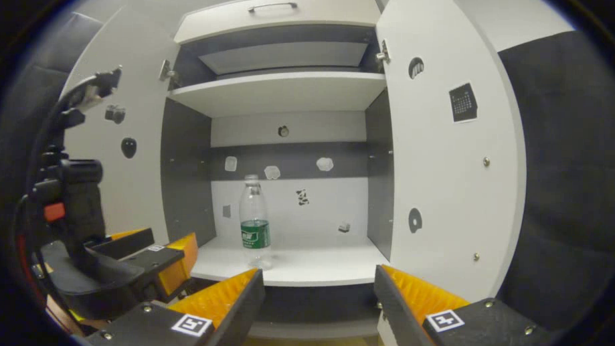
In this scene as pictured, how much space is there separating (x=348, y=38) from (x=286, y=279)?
0.664m

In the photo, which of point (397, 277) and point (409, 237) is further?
point (409, 237)

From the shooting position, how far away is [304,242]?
1.995 ft

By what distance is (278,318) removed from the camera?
0.465 meters

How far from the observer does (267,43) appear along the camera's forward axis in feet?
1.549

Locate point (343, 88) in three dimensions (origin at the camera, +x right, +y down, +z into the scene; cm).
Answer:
(8.3, -22.8, 46.6)

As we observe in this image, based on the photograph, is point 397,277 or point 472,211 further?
point 472,211

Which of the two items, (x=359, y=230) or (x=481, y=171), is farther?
(x=359, y=230)

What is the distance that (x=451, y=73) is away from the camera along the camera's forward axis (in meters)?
0.171

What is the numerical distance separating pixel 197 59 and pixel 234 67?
0.489 ft

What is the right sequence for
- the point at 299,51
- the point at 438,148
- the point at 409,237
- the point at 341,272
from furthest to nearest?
1. the point at 299,51
2. the point at 341,272
3. the point at 409,237
4. the point at 438,148

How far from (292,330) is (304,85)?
0.689m

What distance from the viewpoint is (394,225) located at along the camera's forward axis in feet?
1.202

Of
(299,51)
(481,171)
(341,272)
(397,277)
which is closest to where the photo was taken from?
(397,277)

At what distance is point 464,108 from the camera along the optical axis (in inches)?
6.39

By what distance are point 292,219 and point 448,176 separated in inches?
20.02

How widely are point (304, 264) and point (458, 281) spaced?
35.8cm

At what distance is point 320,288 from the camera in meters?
0.628

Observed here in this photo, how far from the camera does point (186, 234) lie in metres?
0.474

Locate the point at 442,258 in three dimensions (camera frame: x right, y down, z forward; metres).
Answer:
(0.160, 0.114, 0.199)

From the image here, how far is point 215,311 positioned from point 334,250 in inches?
19.35

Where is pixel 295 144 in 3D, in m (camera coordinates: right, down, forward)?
(-0.037, -0.098, 0.652)

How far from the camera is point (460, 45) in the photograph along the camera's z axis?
137 mm
